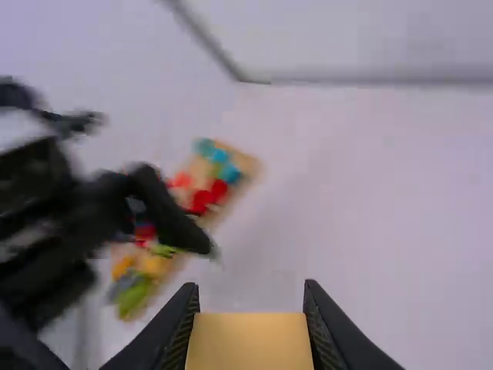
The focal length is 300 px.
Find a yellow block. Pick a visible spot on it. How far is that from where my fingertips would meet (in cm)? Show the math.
Where the fingertips would meet: pixel (249, 299), depth ≈ 9.5 cm
Yellow block: pixel (226, 341), depth ≈ 7.9 cm
Forward = object depth - fingertip depth = 7.9 - 9.5 = -1.6 cm
Right of the fingertips ≈ -0.6 cm
Down from the fingertips ≈ 0.5 cm
Distance = √(forward² + right² + down²) = √((-1.6)² + (-0.6)² + 0.5²) = 1.8 cm
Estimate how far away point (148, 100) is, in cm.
79.8
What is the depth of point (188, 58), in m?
0.817
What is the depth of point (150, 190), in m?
0.207
